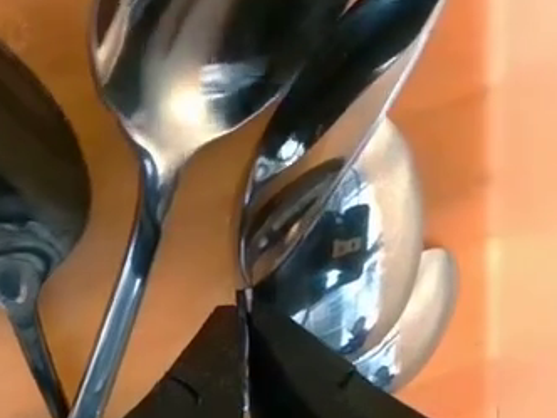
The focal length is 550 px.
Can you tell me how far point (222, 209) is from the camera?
114mm

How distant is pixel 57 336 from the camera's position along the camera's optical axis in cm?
11.6

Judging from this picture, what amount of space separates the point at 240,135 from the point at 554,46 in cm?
6.4

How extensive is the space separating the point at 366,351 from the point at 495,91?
62 mm

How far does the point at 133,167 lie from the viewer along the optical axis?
10.3cm

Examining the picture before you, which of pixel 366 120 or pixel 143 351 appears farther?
pixel 143 351

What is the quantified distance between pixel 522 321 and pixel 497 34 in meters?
0.08

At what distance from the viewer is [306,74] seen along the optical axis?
10.2 centimetres

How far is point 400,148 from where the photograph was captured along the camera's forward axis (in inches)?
4.56

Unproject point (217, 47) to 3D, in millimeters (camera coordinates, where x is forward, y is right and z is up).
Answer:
(91, -10, 27)

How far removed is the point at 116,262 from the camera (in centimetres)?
11.2

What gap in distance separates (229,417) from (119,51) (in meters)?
0.06

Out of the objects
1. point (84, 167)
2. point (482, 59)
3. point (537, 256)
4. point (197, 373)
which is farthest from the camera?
point (537, 256)

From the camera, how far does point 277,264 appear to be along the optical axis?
0.375ft

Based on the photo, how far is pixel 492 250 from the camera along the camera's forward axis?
0.14 metres

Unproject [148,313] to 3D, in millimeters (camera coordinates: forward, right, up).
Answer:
(121, -30, -24)

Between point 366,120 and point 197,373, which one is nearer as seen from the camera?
point 197,373

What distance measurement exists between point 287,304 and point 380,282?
21 mm

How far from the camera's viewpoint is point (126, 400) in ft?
0.44

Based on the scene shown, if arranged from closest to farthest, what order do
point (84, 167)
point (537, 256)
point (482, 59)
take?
point (84, 167), point (482, 59), point (537, 256)

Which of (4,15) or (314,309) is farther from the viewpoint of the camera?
(314,309)

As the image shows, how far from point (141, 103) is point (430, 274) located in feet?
0.26

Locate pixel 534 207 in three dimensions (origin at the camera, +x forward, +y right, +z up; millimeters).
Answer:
(138, 59, 0)
